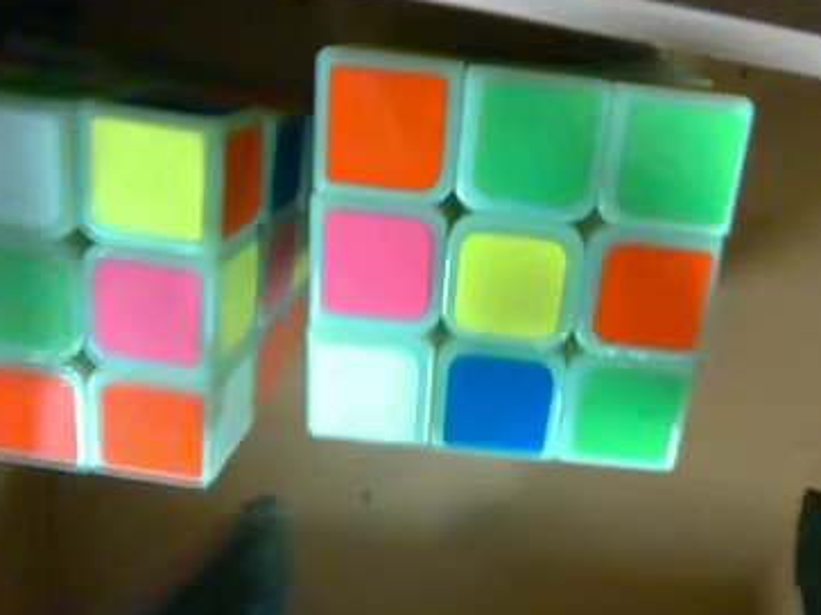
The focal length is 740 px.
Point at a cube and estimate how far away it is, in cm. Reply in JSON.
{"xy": [677, 130], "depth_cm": 9.6}
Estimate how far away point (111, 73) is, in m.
0.125
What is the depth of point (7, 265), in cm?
10.1
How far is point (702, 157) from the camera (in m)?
0.097
